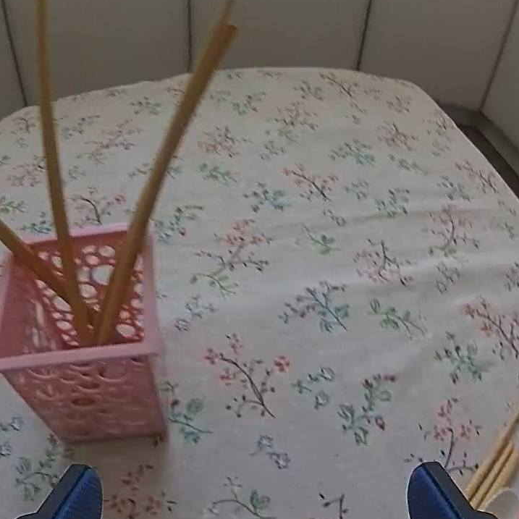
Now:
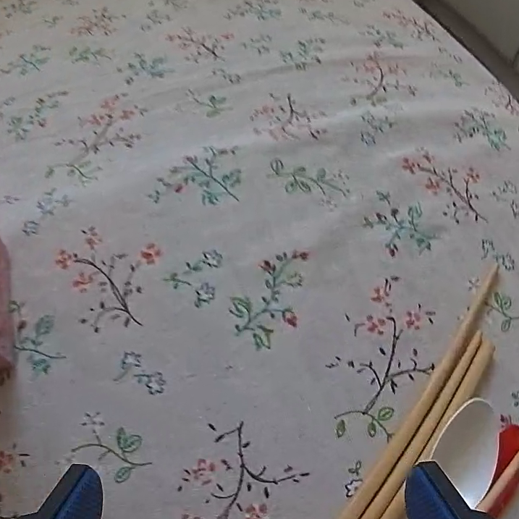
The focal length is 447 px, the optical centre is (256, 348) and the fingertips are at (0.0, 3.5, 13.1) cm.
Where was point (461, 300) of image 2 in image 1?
[500, 418]
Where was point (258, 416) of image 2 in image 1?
[354, 491]
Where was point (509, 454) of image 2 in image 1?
out of view
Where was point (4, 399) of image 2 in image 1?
[157, 457]
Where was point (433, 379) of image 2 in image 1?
[476, 474]
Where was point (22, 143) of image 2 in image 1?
[165, 246]
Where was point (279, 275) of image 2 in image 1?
[374, 391]
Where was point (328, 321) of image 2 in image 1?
[406, 428]
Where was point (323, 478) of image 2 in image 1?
out of view
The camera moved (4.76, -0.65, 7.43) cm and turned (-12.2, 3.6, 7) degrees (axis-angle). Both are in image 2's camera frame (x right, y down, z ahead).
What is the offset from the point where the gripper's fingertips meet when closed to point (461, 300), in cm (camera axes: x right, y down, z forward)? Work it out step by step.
Same point in image 1: (500, 418)
Lens distortion: too large to triangulate
Depth ≈ 21.7 cm
Right of the camera ≈ 10.8 cm
Down from the camera ≈ -2.5 cm
From the fingertips = (right, down, depth) − fingertips = (10.8, -2.5, 21.7) − (0.0, 3.5, 13.1) = (10.8, -6.0, 8.6) cm
Between the fingers? no
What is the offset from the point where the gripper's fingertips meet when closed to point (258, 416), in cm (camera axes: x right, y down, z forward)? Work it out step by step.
Same point in image 1: (354, 491)
Lens distortion: too large to triangulate
Depth ≈ 18.9 cm
Right of the camera = (x − centre x) × depth / focal length = (258 − 256) × 18.9 / 447 = 0.1 cm
Down from the camera = (y − centre y) × depth / focal length = (416 − 348) × 18.9 / 447 = 2.9 cm
From the fingertips = (right, down, depth) − fingertips = (0.1, 2.9, 18.9) − (0.0, 3.5, 13.1) = (0.1, -0.6, 5.8) cm
Between the fingers? no
